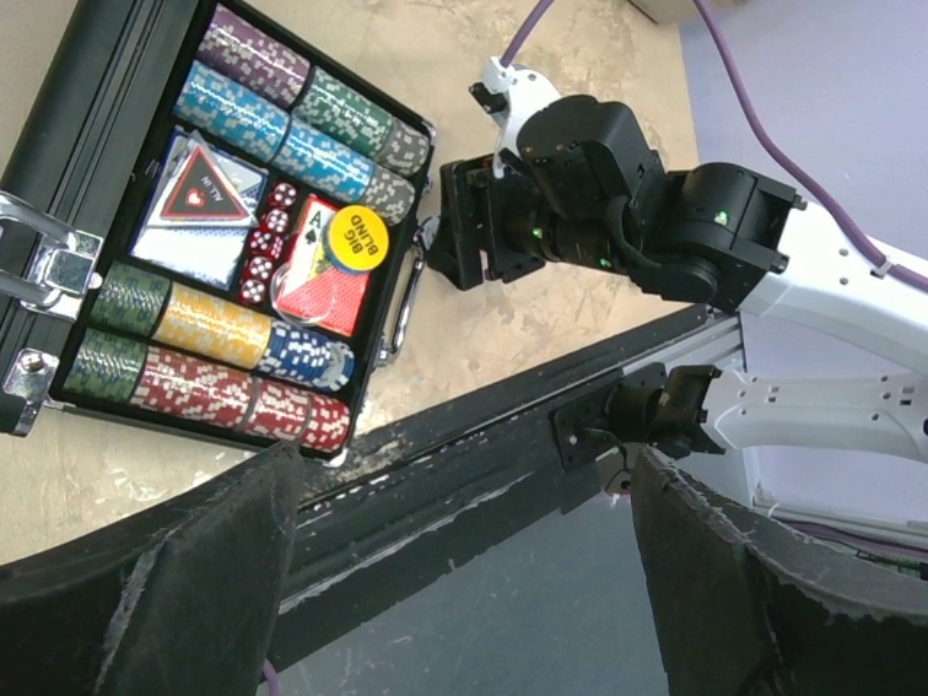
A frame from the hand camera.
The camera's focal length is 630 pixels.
Should you shift left or right to be lined up with the yellow disc seen at x=357, y=235? -> My answer: left.
How far forward of the tool tip is the yellow disc seen at x=357, y=235, along the tool axis in meters? -> Approximately 0.306 m.
